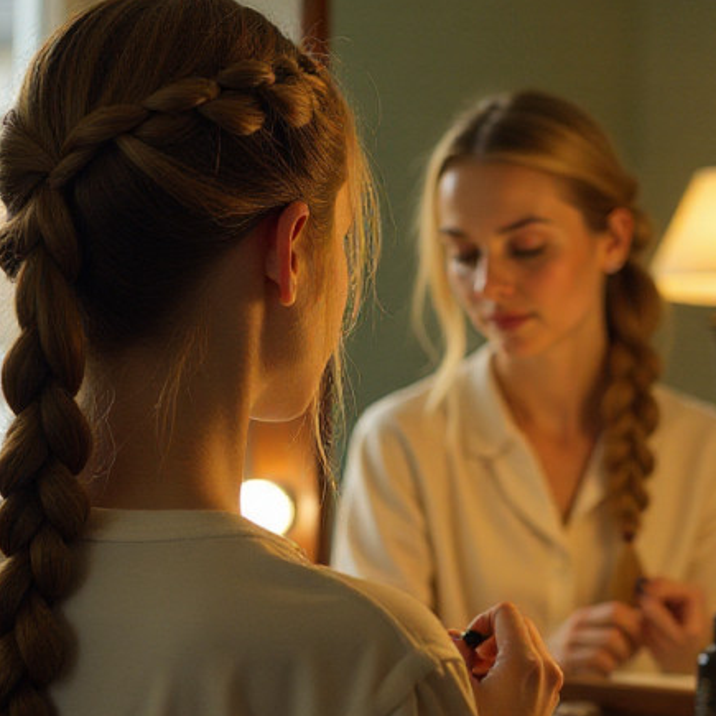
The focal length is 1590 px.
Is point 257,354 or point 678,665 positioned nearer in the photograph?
point 257,354

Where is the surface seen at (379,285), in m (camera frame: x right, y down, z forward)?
(0.03, -0.09, 1.94)

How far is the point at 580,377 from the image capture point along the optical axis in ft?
6.01

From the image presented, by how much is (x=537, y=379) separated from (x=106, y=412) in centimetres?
102

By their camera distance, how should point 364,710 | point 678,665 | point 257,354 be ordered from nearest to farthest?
1. point 364,710
2. point 257,354
3. point 678,665

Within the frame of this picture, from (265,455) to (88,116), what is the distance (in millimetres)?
1182

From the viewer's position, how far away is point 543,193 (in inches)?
70.7

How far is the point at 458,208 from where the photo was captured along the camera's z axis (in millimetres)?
1857

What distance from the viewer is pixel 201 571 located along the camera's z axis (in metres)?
0.81

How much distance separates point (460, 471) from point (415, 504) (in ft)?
0.22

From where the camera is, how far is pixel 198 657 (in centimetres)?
78

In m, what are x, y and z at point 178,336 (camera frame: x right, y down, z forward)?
(-0.10, -0.01, 0.88)

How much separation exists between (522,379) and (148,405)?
1020mm

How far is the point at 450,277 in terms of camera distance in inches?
73.9

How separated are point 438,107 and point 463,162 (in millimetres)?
103

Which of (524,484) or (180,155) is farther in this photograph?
(524,484)

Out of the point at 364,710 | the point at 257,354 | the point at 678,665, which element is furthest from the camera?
the point at 678,665

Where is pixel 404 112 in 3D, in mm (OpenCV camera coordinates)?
(56, -299, 1962)

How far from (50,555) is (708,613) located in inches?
42.0

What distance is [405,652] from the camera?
780mm

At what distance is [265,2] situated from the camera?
209 cm

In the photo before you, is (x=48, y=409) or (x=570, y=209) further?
(x=570, y=209)

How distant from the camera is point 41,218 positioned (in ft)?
2.85
